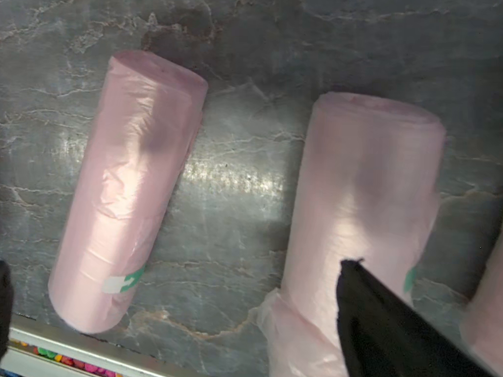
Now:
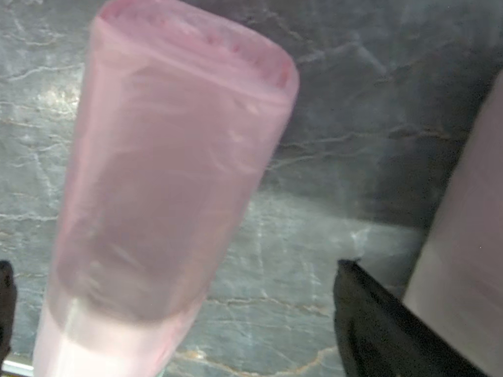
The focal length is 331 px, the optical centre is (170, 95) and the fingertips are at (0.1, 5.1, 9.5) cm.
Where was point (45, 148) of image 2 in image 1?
[73, 141]
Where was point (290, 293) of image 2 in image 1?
[226, 256]
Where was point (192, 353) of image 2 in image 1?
[159, 312]
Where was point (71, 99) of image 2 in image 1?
[93, 109]
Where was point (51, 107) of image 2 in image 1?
[80, 114]
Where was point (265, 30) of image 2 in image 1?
[202, 74]
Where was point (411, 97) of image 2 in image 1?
[284, 116]
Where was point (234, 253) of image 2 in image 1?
[188, 222]
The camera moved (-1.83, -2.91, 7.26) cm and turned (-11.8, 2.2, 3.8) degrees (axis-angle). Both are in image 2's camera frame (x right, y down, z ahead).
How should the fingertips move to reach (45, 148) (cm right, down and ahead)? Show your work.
Same point in image 1: (73, 141)
Lens distortion: small
With the camera's turn undone = (73, 141) rotated by (11.8, -2.2, -3.8) degrees = (61, 79)
Disparity in y = 79 - 148 = -69 px
Pixels from centre = 79 - 95 = -16 px
Depth = (focal length × move down - pixels from centre × move ahead) / disparity = (331 × (-2.91) - (-16) × 7.26) / (-69) = (-963.21 - (-116.16)) / (-69) = -847.05 / (-69) = 12.3 cm
Right of the camera ≈ -4.6 cm
Down from the camera ≈ 1.8 cm
From the fingertips = (right, down, depth) - fingertips = (-4.6, 1.8, 12.3) - (0.1, 5.1, 9.5) = (-4.7, -3.3, 2.8) cm
If I closed now, would that point be between the fingertips? no
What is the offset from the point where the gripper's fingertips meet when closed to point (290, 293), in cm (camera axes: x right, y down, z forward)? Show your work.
Same point in image 1: (226, 256)
Lens distortion: small
With the camera's turn undone = (226, 256) rotated by (11.8, -2.2, -3.8) degrees = (217, 175)
Disparity in y = 175 - 293 = -118 px
Pixels from centre = 175 - 95 = 80 px
Depth = (focal length × move down - pixels from centre × move ahead) / disparity = (331 × (-2.91) - 80 × 7.26) / (-118) = (-963.21 - 580.8) / (-118) = -1544.01 / (-118) = 13.1 cm
Right of the camera ≈ 4.8 cm
Down from the camera ≈ 7.3 cm
From the fingertips = (right, down, depth) - fingertips = (4.8, 7.3, 13.1) - (0.1, 5.1, 9.5) = (4.7, 2.2, 3.6) cm
If I closed now, would that point be between the fingertips? no
